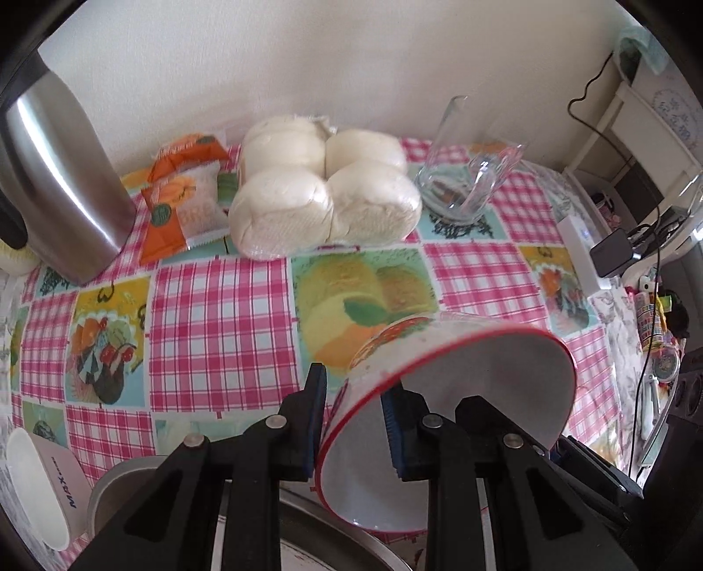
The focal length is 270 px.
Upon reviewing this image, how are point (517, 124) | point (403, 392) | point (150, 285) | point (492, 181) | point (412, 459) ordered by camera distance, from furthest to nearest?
point (517, 124)
point (150, 285)
point (492, 181)
point (403, 392)
point (412, 459)

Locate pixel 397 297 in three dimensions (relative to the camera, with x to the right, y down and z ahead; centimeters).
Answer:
(3.7, -0.3, 21.4)

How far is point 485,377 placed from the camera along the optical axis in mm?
136

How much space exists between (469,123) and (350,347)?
200 millimetres

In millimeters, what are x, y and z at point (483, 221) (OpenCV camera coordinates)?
(152, -92, 272)

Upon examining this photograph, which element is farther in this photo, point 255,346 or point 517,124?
point 517,124

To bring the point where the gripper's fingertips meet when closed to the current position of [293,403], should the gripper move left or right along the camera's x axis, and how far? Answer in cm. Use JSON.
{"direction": "left", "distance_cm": 2.0}

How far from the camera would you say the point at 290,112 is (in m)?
0.291

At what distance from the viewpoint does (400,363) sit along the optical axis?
0.273ft

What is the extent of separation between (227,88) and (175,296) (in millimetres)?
262

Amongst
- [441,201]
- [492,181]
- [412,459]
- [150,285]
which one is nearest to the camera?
[412,459]

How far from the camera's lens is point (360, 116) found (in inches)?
12.52

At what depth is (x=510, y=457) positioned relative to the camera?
58 mm

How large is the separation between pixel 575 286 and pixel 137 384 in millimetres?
479

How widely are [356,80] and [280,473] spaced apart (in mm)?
390

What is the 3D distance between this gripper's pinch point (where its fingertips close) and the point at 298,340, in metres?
0.072

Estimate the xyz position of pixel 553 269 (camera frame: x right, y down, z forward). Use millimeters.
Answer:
(247, -40, 259)

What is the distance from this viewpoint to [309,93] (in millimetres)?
270

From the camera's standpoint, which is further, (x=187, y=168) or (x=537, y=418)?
(x=187, y=168)

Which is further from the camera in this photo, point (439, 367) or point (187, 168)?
point (187, 168)

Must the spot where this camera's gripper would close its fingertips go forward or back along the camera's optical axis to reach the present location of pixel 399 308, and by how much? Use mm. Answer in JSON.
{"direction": "forward", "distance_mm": 80}

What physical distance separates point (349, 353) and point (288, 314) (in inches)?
2.11

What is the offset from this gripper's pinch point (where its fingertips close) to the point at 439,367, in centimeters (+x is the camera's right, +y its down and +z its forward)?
(4.9, 0.1, 0.9)

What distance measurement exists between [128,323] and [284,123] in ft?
0.720

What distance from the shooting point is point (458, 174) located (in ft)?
0.658

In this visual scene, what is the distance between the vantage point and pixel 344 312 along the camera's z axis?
0.204 meters

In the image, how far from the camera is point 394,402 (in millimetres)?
92
